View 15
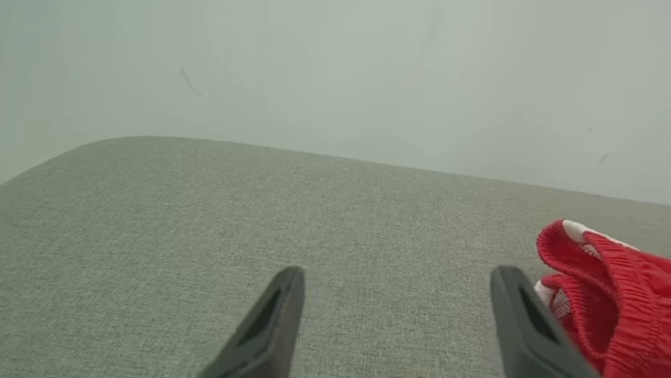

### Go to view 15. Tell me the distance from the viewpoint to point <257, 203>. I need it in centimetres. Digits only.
34.4

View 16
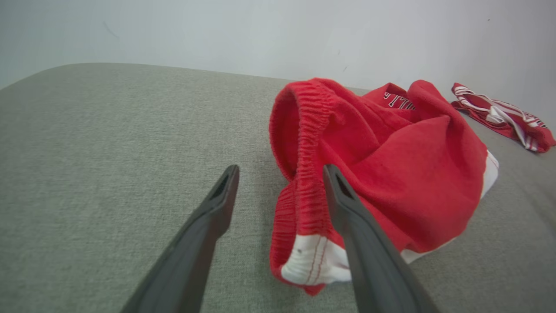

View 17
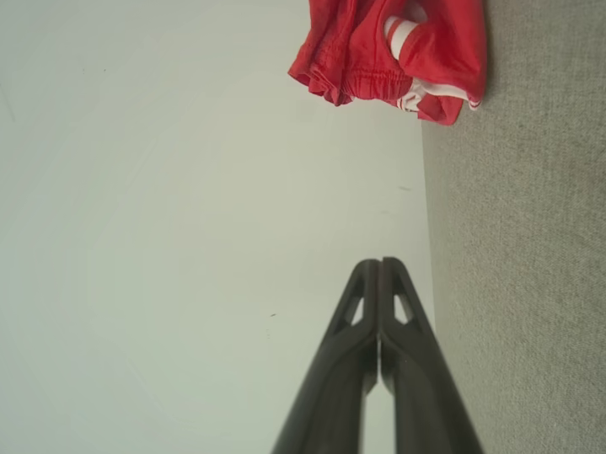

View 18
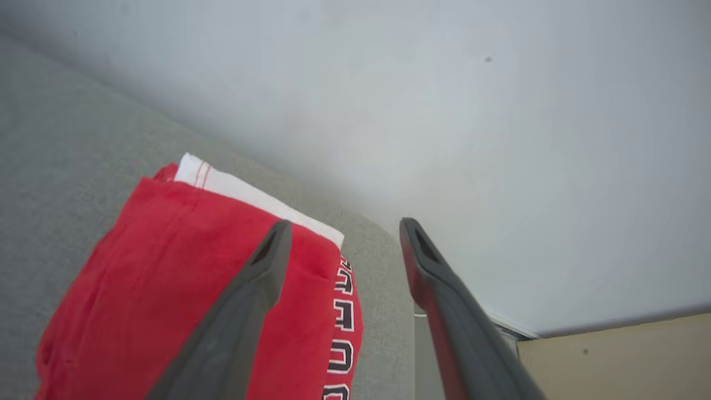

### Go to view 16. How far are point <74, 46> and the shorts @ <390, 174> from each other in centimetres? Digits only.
62.1

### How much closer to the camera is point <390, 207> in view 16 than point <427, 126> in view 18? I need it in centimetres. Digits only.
26.9

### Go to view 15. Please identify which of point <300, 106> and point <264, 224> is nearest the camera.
point <264, 224>

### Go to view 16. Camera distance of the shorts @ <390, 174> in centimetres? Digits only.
12.3

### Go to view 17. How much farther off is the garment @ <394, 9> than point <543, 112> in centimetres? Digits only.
4.9

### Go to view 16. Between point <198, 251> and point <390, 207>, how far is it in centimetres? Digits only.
9.8

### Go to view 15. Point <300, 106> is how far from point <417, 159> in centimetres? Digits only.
16.2

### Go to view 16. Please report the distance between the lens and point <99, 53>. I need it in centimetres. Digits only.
43.8

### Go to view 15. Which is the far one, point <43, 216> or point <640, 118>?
point <640, 118>

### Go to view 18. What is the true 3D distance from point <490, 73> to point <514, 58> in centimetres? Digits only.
2.7

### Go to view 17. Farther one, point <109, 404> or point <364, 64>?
point <109, 404>

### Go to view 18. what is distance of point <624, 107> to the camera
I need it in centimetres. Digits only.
32.4

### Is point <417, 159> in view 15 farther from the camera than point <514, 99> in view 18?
Yes

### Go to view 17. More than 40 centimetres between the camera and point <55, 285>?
Yes

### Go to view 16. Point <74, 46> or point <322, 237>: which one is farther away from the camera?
point <74, 46>

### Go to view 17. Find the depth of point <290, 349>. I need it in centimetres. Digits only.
70.2

